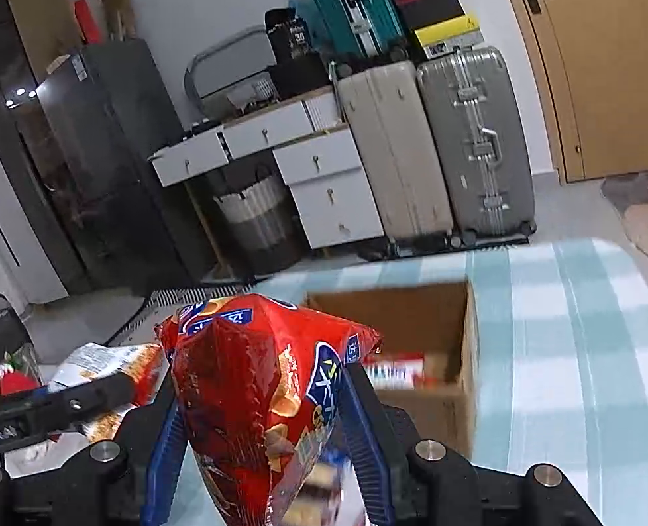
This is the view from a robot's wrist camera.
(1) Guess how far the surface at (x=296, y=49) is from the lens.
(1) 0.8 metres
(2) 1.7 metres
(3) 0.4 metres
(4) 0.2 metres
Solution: 2
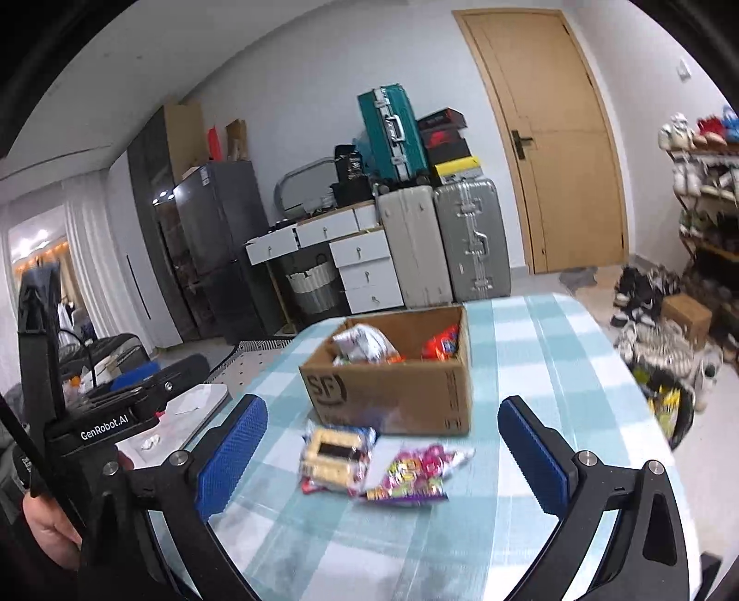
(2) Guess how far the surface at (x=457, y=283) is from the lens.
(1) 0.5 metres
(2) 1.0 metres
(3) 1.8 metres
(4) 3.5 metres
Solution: 3
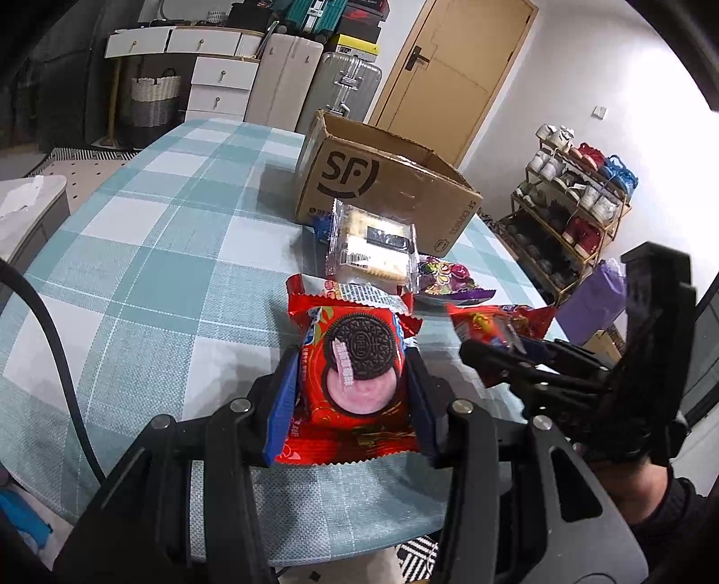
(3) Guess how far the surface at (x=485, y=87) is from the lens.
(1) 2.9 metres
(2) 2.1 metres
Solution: 2
